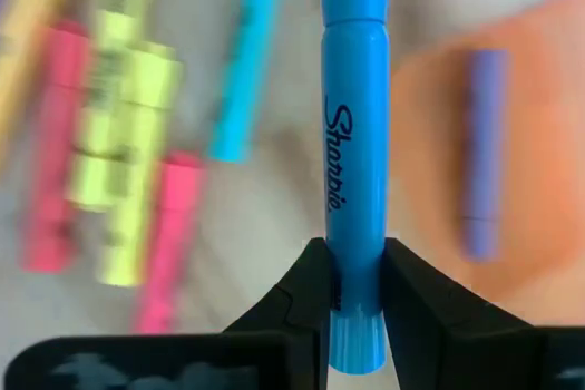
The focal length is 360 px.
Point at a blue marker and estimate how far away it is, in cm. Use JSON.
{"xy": [352, 144], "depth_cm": 8.9}
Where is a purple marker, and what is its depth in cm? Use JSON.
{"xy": [484, 155], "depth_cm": 21.8}
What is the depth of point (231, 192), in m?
0.205
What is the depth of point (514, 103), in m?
0.215
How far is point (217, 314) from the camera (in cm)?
22.5
